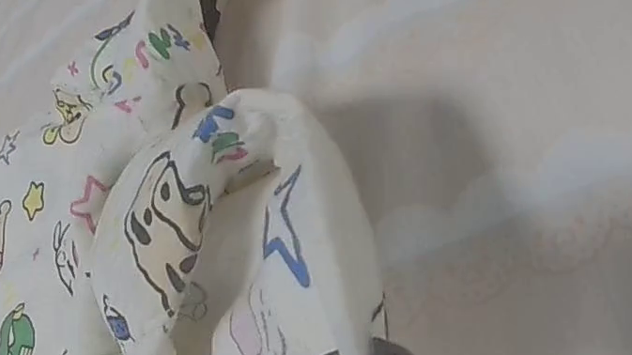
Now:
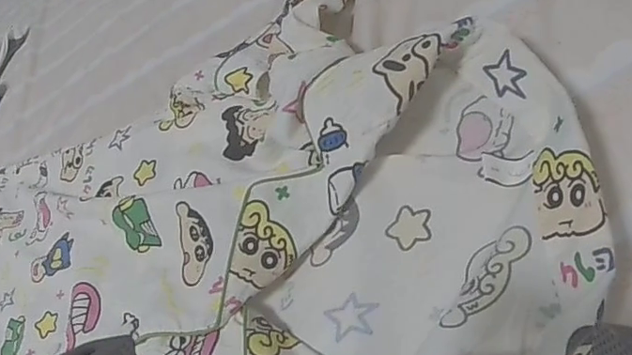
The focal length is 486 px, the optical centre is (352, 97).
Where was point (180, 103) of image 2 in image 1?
[64, 104]
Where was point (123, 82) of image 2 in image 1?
[21, 59]
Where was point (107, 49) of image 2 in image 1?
[12, 10]
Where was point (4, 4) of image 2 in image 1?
out of view
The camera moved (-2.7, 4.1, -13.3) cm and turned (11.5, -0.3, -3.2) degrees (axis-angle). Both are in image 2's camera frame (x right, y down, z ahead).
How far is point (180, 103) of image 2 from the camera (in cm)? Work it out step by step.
Match in image 1: (64, 104)
Lens distortion: too large to triangulate
Depth by eye ≈ 38.8 cm
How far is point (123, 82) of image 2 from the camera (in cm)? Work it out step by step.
Match in image 1: (21, 59)
Lens distortion: too large to triangulate
Depth by eye ≈ 48.7 cm
